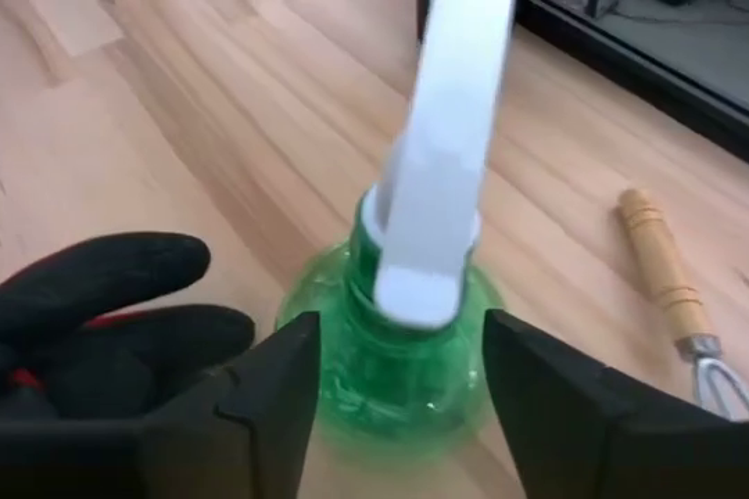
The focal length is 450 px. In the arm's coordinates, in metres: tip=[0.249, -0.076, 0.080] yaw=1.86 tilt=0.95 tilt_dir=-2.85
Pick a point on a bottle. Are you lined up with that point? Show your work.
Bottle: pixel (401, 295)
Where the gripper would land, going straight down: (405, 329)
Error right in the image ≈ -0.004 m
Error up in the image ≈ -0.010 m (measured parallel to the ground, though from here the point appears above the landing spot)
Image right, in the arm's axes = (cos(yaw), sin(yaw)) = (cos(1.86), sin(1.86)) = (-0.285, 0.958)
Image up, in the arm's axes = (-sin(yaw), cos(yaw)) = (-0.958, -0.285)
Move = error right · image right + error up · image up = -0.004 · (-0.285, 0.958) + (-0.010) · (-0.958, -0.285) = (0.011, -0.001) m
Goal = tip + move = (0.249, -0.076) + (0.011, -0.001) = (0.260, -0.077) m
Distance to move = √(0.011² + (-0.001)²) = 0.011 m
Lined up (within 0.02 m)? 0.011 < 0.02, so yes
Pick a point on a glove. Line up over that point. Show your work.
Glove: pixel (31, 358)
Where the gripper would land, going straight down: (405, 329)
Error right in the image ≈ -0.132 m
Error up in the image ≈ 0.013 m (measured parallel to the ground, though from here the point appears below the landing spot)
Image right, in the arm's axes = (cos(yaw), sin(yaw)) = (cos(1.86), sin(1.86)) = (-0.285, 0.958)
Image up, in the arm's axes = (-sin(yaw), cos(yaw)) = (-0.958, -0.285)
Move = error right · image right + error up · image up = -0.132 · (-0.285, 0.958) + 0.013 · (-0.958, -0.285) = (0.025, -0.130) m
Goal = tip + move = (0.249, -0.076) + (0.025, -0.130) = (0.274, -0.206) m
Distance to move = √(0.025² + (-0.130)²) = 0.132 m
Lined up to begin with (within 0.02 m)? 0.132 ≥ 0.02, so no
